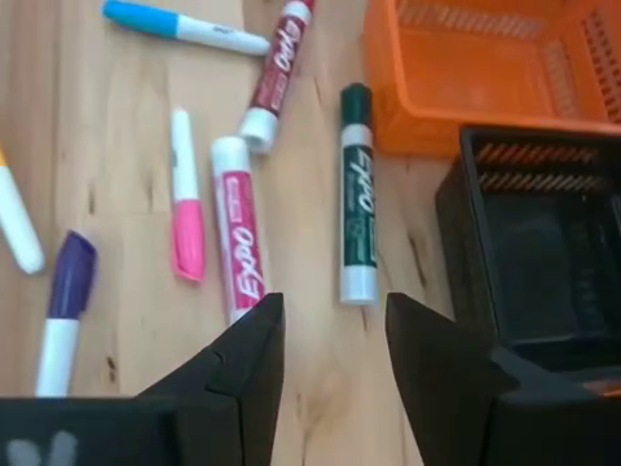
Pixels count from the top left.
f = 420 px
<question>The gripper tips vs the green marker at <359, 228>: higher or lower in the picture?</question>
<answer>lower</answer>
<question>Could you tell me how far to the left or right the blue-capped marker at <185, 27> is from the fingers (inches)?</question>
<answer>2.7 inches to the left</answer>
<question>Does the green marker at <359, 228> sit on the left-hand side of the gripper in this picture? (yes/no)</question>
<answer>no</answer>
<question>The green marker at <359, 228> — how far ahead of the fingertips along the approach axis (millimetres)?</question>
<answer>95 millimetres</answer>
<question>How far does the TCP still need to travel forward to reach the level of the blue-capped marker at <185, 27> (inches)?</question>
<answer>6.0 inches</answer>
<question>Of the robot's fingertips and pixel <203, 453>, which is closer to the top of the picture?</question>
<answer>the robot's fingertips</answer>
